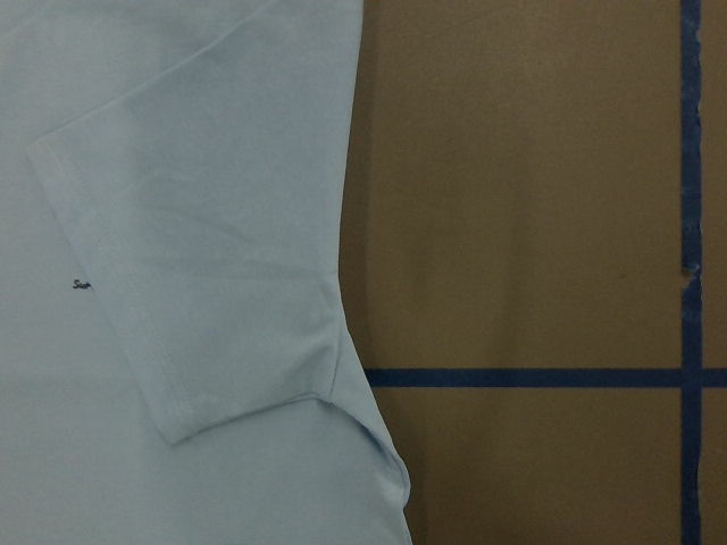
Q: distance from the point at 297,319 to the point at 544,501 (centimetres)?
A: 15.8 cm
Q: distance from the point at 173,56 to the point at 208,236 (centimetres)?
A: 10.0 cm
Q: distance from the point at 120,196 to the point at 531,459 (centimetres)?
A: 25.8 cm
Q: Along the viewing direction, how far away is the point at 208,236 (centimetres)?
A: 28.1 cm
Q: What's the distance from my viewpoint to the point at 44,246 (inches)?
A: 11.3 in
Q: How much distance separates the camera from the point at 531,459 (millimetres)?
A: 270 mm
